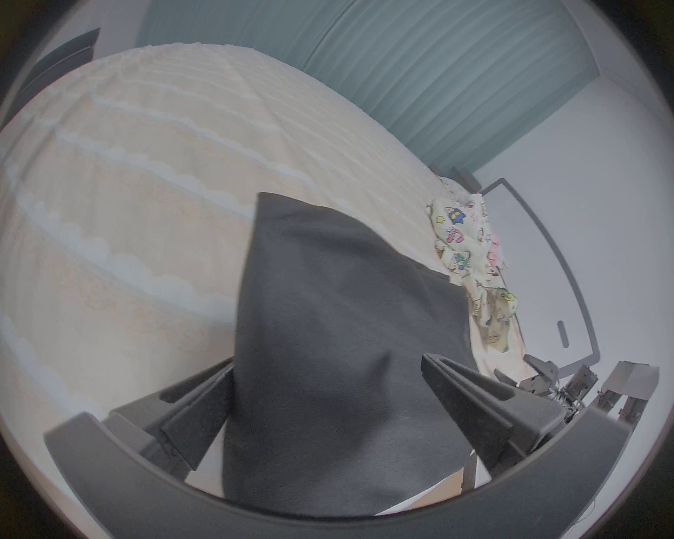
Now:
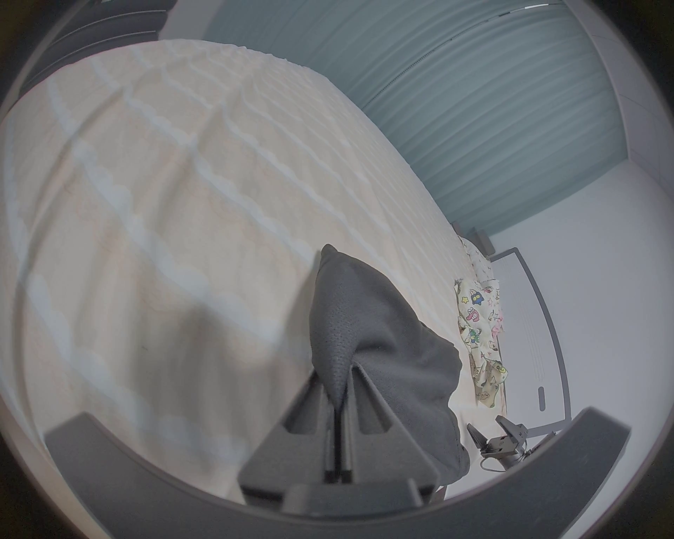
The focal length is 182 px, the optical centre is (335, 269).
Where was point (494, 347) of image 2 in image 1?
[493, 272]
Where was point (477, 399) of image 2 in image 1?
[485, 344]
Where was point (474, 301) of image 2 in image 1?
[453, 220]
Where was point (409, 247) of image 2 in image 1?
[326, 152]
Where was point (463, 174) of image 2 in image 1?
[427, 111]
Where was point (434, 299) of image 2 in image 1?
[378, 209]
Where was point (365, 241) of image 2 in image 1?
[221, 137]
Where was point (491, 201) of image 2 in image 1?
[465, 134]
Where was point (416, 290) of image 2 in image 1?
[330, 189]
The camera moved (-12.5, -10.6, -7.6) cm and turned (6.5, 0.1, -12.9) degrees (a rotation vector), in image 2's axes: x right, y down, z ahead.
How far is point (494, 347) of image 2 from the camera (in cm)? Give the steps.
Same point in image 1: (493, 272)
Lens distortion: too large to triangulate
Depth by eye ≈ 40.0 cm
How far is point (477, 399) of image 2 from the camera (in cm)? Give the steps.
Same point in image 1: (485, 344)
Lens distortion: too large to triangulate
Depth by eye ≈ 37.9 cm
